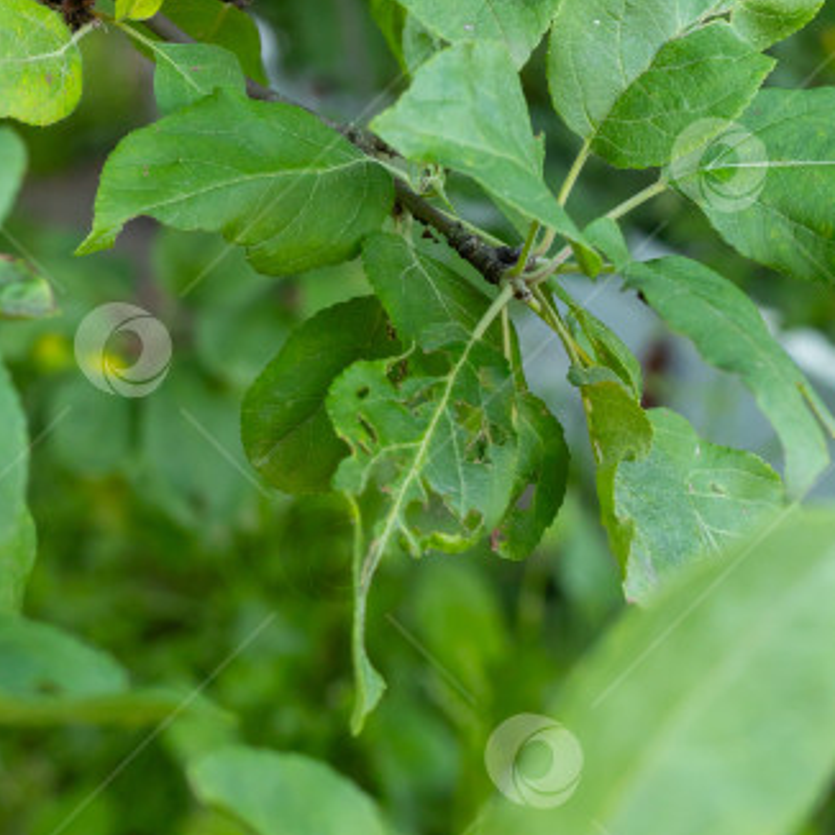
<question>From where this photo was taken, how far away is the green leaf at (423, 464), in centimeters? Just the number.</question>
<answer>54.5</answer>
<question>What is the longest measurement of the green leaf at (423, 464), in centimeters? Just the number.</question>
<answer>8.9</answer>
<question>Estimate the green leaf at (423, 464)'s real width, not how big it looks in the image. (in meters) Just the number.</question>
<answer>0.041</answer>
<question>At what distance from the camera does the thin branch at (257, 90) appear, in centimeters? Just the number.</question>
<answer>62.6</answer>
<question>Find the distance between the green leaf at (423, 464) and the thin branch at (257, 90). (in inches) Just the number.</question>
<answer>4.8</answer>
